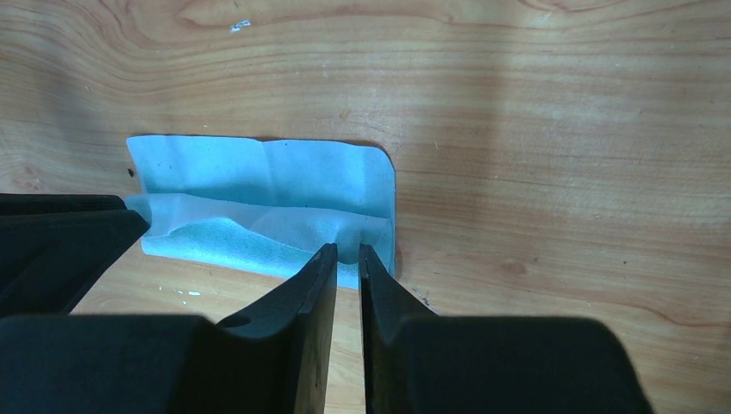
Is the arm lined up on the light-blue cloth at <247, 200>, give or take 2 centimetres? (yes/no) No.
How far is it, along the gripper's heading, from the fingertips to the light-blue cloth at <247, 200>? 33 millimetres.
